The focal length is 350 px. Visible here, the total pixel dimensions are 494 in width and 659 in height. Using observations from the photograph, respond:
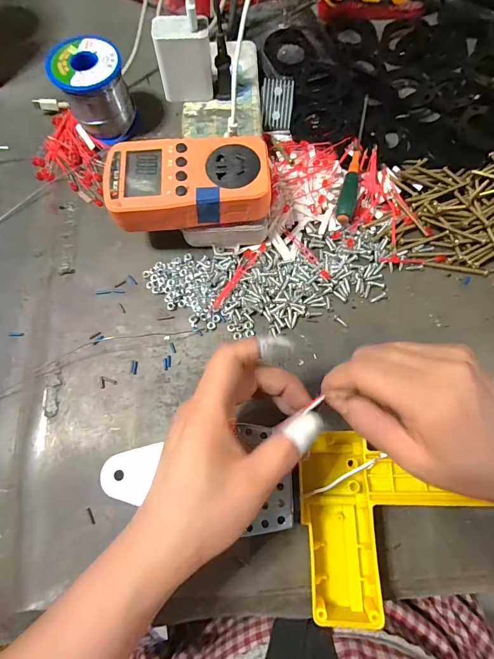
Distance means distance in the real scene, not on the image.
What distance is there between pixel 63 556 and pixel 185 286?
8.64 inches

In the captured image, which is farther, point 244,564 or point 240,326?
point 240,326

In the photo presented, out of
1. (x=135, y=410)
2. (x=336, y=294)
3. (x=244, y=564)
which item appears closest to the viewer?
(x=244, y=564)

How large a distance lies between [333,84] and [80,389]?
1.262ft

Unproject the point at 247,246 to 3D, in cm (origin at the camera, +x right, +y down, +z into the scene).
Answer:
(0.0, -7.6, 32.1)

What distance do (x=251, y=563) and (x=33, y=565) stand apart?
0.15m

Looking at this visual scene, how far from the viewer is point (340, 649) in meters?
0.26

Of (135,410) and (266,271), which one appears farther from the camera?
(266,271)

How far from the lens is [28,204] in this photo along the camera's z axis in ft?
1.12

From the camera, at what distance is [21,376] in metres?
0.29

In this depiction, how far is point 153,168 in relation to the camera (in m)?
0.28

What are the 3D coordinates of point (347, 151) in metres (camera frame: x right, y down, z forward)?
(0.097, -0.173, 0.342)

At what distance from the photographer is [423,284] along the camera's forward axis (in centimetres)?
31.4

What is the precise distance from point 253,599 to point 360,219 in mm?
320

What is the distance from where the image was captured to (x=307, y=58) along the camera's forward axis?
38.0cm

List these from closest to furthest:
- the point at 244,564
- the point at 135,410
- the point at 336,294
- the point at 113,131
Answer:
the point at 244,564, the point at 135,410, the point at 336,294, the point at 113,131

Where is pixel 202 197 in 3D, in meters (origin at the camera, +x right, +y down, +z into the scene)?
(-0.034, -0.099, 0.266)

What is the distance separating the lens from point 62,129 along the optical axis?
1.179 feet

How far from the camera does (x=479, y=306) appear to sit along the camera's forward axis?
30.8 centimetres

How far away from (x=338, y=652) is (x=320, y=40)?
0.57 metres

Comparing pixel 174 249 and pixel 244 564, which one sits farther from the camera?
pixel 174 249

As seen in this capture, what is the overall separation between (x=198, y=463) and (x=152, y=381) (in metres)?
0.13

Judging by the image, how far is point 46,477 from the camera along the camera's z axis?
0.26 m
